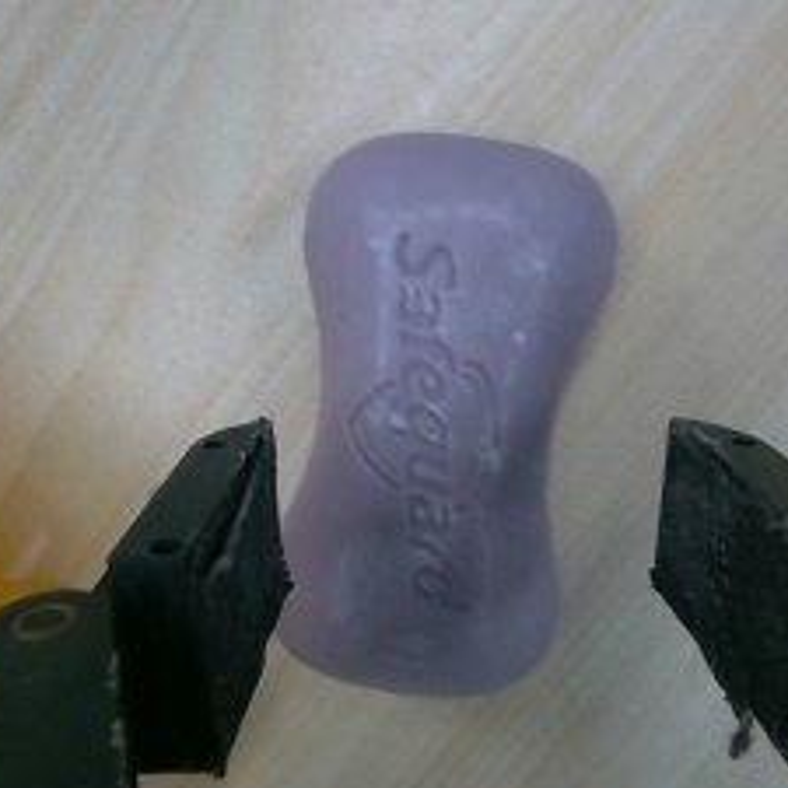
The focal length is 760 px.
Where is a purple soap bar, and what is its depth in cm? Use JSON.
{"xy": [457, 222], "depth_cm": 11.4}
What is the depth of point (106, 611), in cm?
6.7
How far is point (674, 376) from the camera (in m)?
0.144
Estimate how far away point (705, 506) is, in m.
0.089
